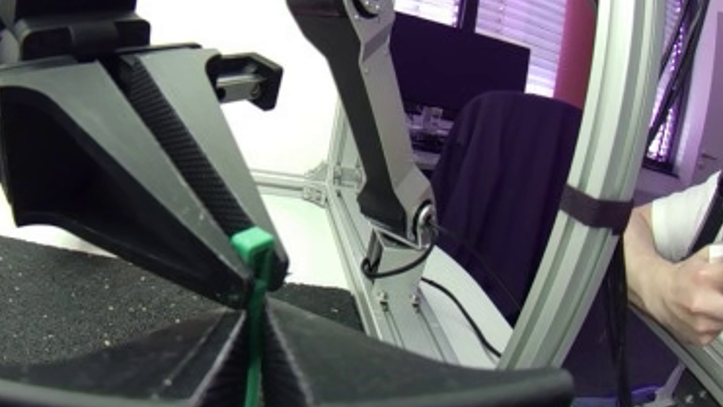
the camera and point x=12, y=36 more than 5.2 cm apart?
yes

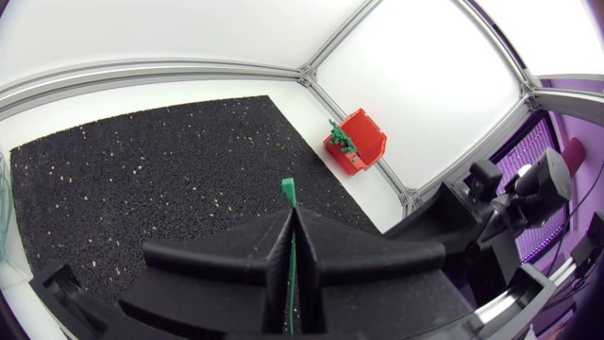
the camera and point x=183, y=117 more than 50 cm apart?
no

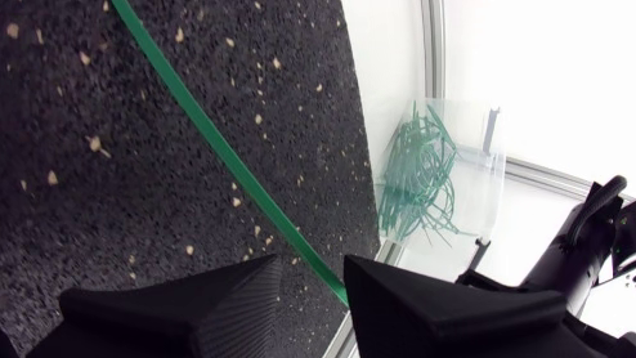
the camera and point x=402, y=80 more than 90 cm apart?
no

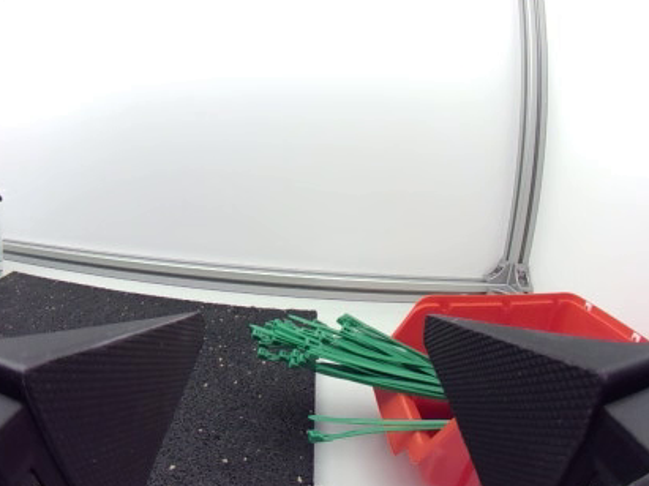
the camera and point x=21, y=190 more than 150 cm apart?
no

